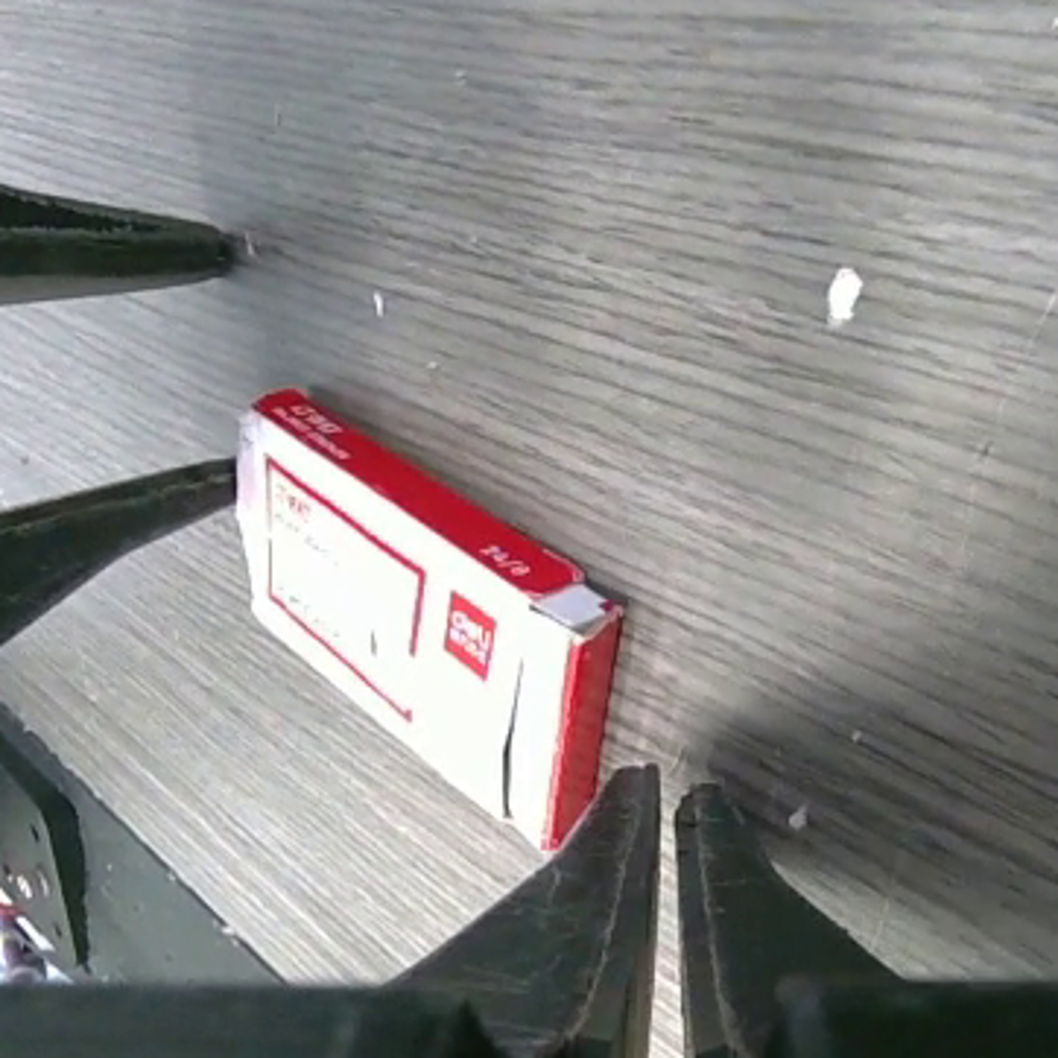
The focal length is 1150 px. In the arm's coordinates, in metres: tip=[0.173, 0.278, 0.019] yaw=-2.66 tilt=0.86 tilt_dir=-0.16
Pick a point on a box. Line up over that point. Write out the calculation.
Box: pixel (442, 621)
Where the gripper would land: (664, 800)
Error right in the picture: about -0.035 m
Error up in the picture: about 0.017 m
Picture right, in the arm's axes = (cos(yaw), sin(yaw)) = (cos(-2.66), sin(-2.66)) = (-0.886, -0.463)
Picture up, in the arm's axes = (-sin(yaw), cos(yaw)) = (0.463, -0.886)
Move = error right * picture right + error up * picture up = -0.035 * (-0.886, -0.463) + 0.017 * (0.463, -0.886) = (0.039, 0.001) m
Target = tip + move = (0.173, 0.278) + (0.039, 0.001) = (0.212, 0.279) m
Distance to move = sqrt(0.039^2 + 0.001^2) = 0.039 m
Lined up before the move (within 0.02 m)? 0.039 >= 0.02, so no
